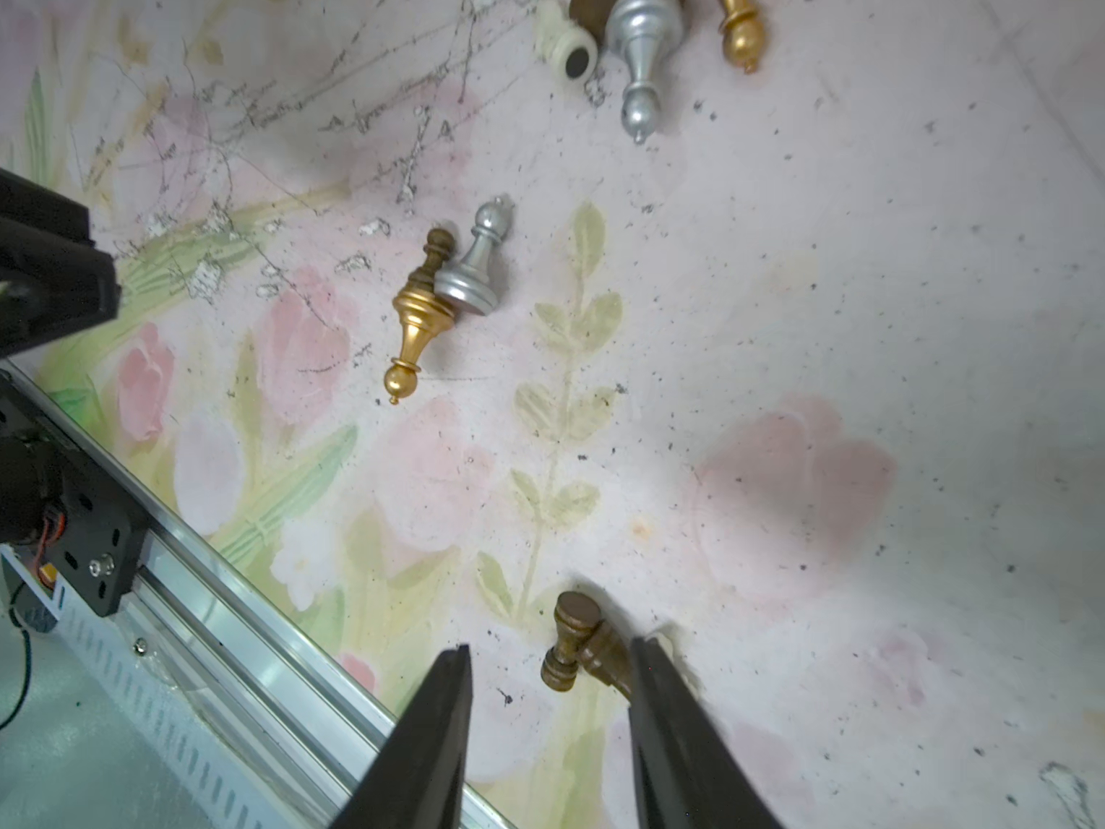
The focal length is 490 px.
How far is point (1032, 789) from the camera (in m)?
0.139
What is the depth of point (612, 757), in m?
0.187
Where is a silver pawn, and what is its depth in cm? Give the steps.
Location: (461, 281)
Edge pixels: (463, 310), (479, 207)
Size in the image = sqrt((479 - 463)**2 + (310 - 207)**2) = 104 px
Real size ~ 4.0 cm
Distance = focal length * real size / size in the image = 490 * 4.0 / 104 = 18.8 cm
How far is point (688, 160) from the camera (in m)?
0.169
